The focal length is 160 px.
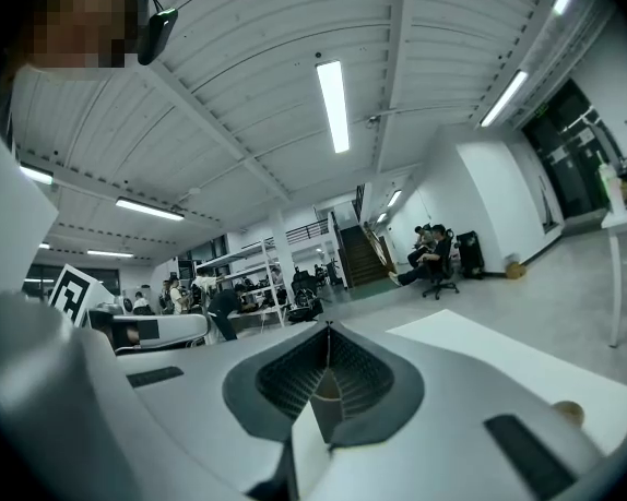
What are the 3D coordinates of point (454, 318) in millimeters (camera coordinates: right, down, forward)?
(456, 228, 410)

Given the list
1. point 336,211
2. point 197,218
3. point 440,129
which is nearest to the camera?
point 440,129

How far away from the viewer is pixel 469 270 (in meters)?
2.426

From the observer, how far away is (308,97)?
147.9 centimetres

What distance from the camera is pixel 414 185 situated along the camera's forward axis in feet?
12.532

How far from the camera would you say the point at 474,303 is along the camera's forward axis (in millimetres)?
1605

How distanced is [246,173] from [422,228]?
4096 mm

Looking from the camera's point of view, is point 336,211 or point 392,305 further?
point 336,211

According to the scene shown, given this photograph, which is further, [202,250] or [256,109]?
[202,250]

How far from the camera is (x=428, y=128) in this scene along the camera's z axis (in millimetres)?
2118

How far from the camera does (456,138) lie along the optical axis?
1973mm

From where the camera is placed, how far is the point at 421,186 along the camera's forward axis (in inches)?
139.99

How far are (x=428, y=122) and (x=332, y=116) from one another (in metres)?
2.024

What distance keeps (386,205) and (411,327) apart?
16.312 ft

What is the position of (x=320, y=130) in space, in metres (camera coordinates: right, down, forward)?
(0.073, -1.662, 1.970)

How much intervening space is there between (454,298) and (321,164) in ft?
10.741

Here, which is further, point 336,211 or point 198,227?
point 336,211

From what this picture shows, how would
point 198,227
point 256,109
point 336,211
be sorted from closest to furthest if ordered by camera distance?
point 256,109
point 198,227
point 336,211

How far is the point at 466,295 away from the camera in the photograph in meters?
1.924

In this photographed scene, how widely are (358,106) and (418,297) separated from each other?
3.283m

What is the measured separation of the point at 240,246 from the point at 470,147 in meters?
6.254

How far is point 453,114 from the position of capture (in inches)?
67.96

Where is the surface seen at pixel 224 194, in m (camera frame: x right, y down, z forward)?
(-1.788, -1.092, 3.012)
